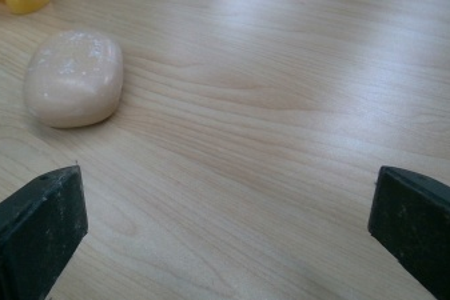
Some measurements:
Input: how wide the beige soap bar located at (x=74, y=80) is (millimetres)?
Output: roughly 52 millimetres
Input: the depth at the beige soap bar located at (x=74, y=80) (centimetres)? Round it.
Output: It's roughly 16 centimetres from the lens.
